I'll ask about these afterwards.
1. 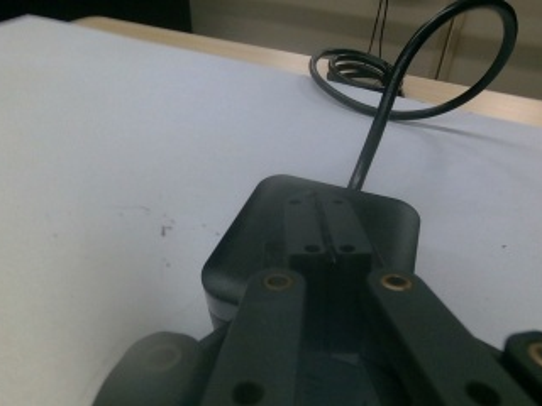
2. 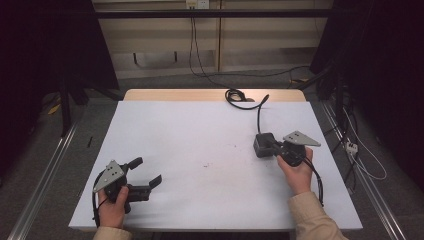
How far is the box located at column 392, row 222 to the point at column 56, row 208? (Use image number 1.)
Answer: 191 millimetres.
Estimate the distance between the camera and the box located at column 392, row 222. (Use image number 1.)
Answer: 122 millimetres.
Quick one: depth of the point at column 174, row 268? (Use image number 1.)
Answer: 182 millimetres.
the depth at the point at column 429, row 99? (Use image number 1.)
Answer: 348 millimetres.
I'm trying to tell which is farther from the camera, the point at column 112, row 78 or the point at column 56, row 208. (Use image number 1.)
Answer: The point at column 112, row 78.
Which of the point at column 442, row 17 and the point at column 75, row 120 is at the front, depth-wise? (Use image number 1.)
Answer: The point at column 442, row 17.
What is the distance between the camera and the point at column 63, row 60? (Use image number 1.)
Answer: 394 millimetres.
